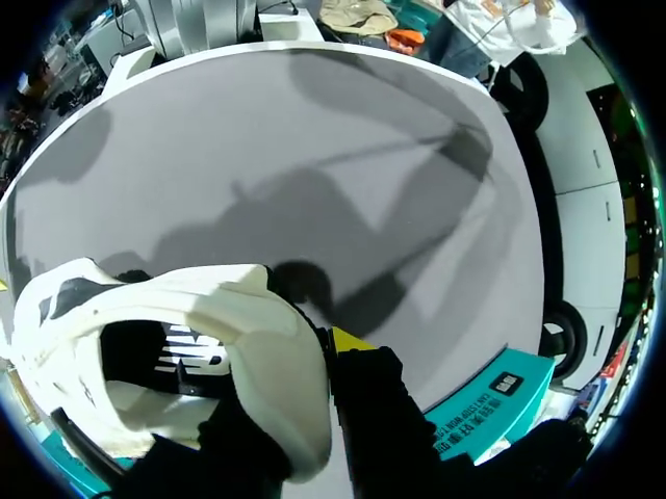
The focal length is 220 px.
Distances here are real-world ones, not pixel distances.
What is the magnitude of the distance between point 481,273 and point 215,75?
1.660ft

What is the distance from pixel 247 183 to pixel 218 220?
49mm

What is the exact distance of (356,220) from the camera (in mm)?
242

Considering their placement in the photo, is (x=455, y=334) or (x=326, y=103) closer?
(x=326, y=103)

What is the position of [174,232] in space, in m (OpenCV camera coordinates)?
(-0.158, -0.017, 0.190)

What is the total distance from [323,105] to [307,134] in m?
0.06

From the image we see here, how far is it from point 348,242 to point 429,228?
4.67 inches

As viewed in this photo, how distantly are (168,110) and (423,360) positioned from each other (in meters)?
0.48

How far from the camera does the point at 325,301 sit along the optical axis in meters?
0.23

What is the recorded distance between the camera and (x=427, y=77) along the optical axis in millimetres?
308

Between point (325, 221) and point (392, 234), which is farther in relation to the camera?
point (392, 234)

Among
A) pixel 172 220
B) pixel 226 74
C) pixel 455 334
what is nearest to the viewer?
pixel 172 220

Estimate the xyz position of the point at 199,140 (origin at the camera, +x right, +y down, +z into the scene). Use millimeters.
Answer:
(-146, -125, 201)

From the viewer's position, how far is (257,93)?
221 millimetres

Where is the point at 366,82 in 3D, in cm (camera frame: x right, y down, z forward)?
(6.3, -25.7, 26.5)

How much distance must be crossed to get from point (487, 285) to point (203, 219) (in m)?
0.42

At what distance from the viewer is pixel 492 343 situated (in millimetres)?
304

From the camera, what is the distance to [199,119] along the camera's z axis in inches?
7.92

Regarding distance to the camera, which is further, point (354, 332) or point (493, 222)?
point (493, 222)

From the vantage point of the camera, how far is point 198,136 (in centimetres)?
20.1

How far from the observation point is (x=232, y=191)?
0.687ft

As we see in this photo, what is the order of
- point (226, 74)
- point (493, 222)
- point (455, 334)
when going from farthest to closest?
point (493, 222)
point (455, 334)
point (226, 74)

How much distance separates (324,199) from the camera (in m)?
0.23
